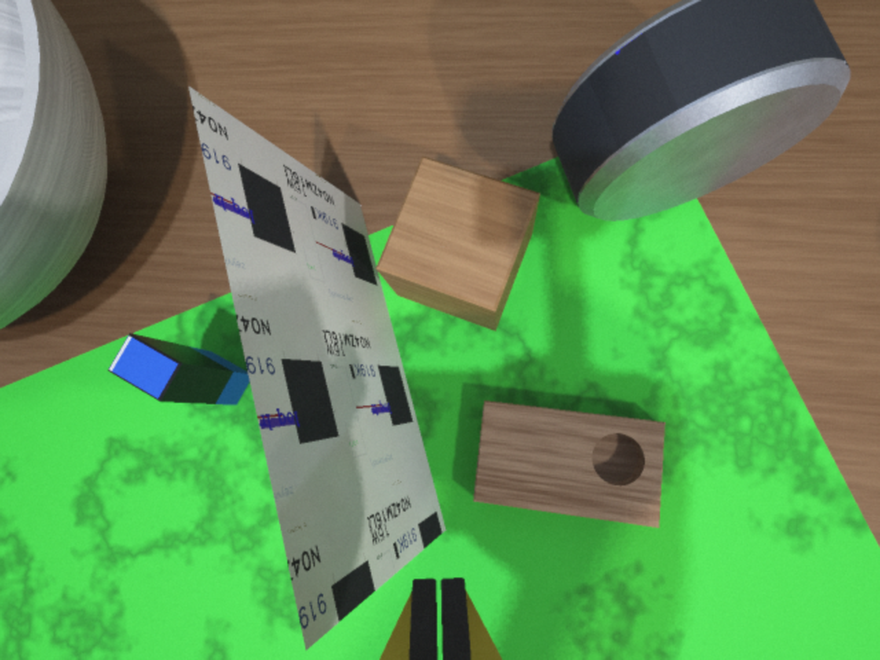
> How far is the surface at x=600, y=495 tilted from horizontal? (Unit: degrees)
Approx. 0 deg.
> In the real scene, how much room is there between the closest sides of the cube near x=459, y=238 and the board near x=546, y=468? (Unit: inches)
Approx. 1 in.
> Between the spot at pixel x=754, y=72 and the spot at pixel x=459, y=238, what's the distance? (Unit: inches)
Approx. 4 in.
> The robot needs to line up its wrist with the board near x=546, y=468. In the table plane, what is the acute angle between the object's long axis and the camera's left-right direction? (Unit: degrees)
Approx. 7 deg.
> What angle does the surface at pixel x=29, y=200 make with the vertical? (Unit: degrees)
Approx. 4 deg.
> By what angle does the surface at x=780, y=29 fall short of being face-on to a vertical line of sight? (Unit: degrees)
Approx. 15 deg.
